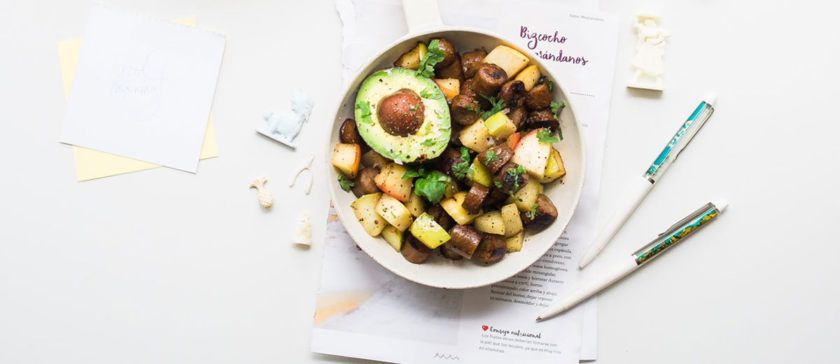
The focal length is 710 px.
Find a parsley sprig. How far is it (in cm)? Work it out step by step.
Pixel: (428, 183)
Endpoints: (406, 171), (444, 192)
Span in the image = sqrt((444 - 406)^2 + (192 - 171)^2) = 43 px
Real span ≈ 2.7 cm
Depth = focal length * real span / span in the image = 710 * 2.7 / 43 = 44.6 cm
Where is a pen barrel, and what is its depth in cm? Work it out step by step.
Pixel: (677, 233)
Endpoints: (635, 260), (717, 207)
Span in the image = sqrt((717 - 635)^2 + (260 - 207)^2) = 98 px
Real span ≈ 6.8 cm
Depth = focal length * real span / span in the image = 710 * 6.8 / 98 = 49.3 cm
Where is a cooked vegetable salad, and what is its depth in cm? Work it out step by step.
Pixel: (453, 152)
Endpoints: (352, 206), (560, 101)
Span in the image = sqrt((560 - 352)^2 + (206 - 101)^2) = 233 px
Real span ≈ 14.5 cm
Depth = focal length * real span / span in the image = 710 * 14.5 / 233 = 44.2 cm
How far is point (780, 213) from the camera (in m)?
0.504
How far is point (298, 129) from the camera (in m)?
0.487
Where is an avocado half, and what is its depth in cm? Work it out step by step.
Pixel: (423, 134)
Endpoints: (362, 82), (444, 149)
Span in the image = sqrt((444 - 362)^2 + (149 - 82)^2) = 106 px
Real span ≈ 6.4 cm
Depth = focal length * real span / span in the image = 710 * 6.4 / 106 = 42.9 cm
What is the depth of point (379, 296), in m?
0.490
